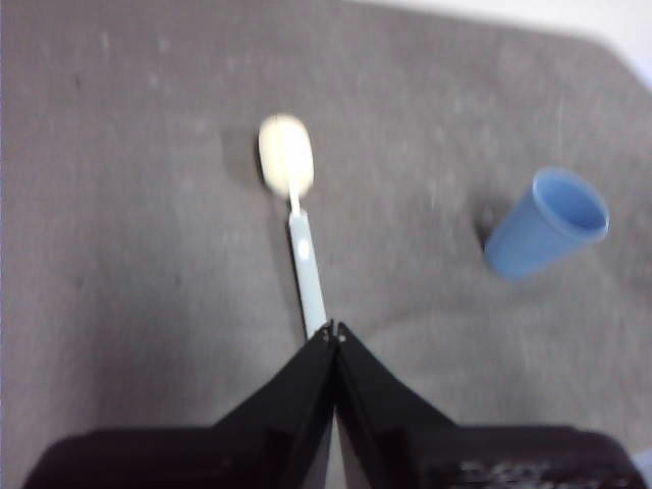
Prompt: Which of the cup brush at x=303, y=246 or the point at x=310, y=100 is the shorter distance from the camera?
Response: Checking the cup brush at x=303, y=246 against the point at x=310, y=100, the one with less depth is the cup brush at x=303, y=246.

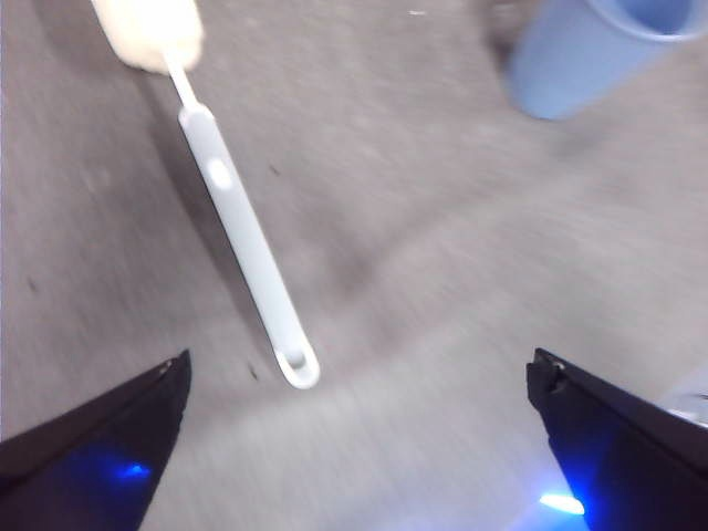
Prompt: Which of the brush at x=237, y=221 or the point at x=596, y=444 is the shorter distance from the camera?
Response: Checking the brush at x=237, y=221 against the point at x=596, y=444, the one with less depth is the point at x=596, y=444.

